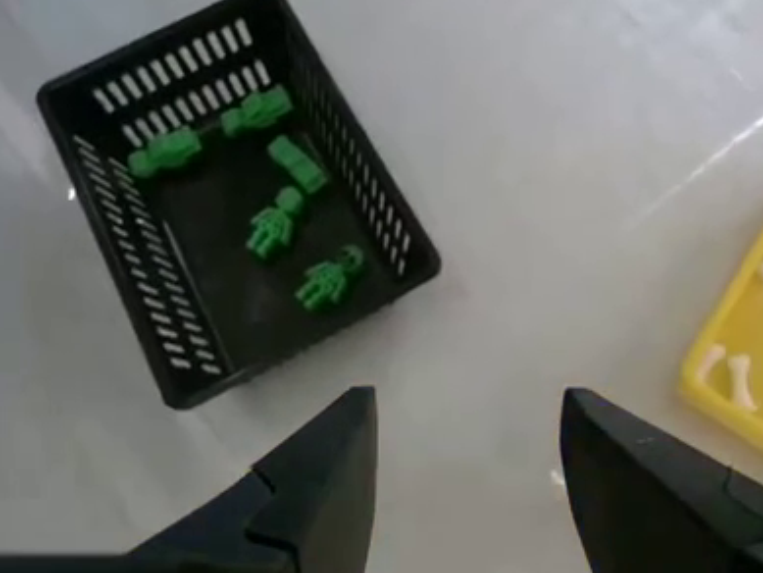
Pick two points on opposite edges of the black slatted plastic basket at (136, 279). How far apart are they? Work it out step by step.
Physical size ≈ 11.0 cm
Edges: (103, 253), (357, 126)
Size in pixels = sqrt((357 - 103)^2 + (253 - 126)^2) = 284 px
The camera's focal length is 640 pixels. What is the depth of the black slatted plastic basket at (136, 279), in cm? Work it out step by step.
Depth = focal length * physical size / size in pixels = 640 * 11.0 / 284 = 24.8 cm
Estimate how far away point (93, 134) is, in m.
0.28
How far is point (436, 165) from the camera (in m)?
0.31
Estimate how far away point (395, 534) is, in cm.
26.2
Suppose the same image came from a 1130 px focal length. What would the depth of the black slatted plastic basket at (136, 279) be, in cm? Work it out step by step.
Depth = focal length * physical size / size in pixels = 1130 * 11.0 / 284 = 43.8 cm
